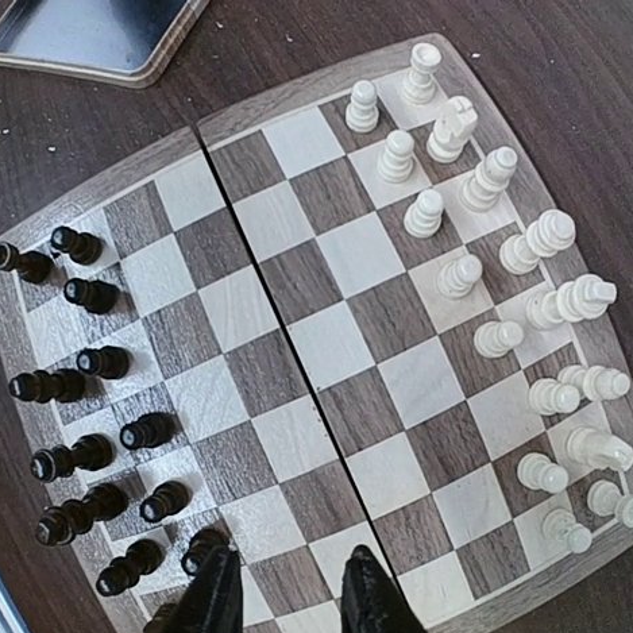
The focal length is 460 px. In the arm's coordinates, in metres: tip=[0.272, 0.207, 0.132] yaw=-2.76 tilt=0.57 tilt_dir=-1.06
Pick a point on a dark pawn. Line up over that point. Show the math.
Dark pawn: at (92, 452)
Going straight down, the gripper lands at: (309, 482)
Error right in the picture: about -0.095 m
Error up in the picture: about 0.011 m
Picture right, in the arm's axes = (cos(yaw), sin(yaw)) = (cos(-2.76), sin(-2.76)) = (-0.928, -0.372)
Picture up, in the arm's axes = (-sin(yaw), cos(yaw)) = (0.372, -0.928)
Move = error right * picture right + error up * picture up = -0.095 * (-0.928, -0.372) + 0.011 * (0.372, -0.928) = (0.092, 0.025) m
Target = tip + move = (0.272, 0.207) + (0.092, 0.025) = (0.364, 0.232) m
Length of the move = sqrt(0.092^2 + 0.025^2) = 0.095 m
Lined up before moving (within 0.02 m)? 0.095 >= 0.02, so no
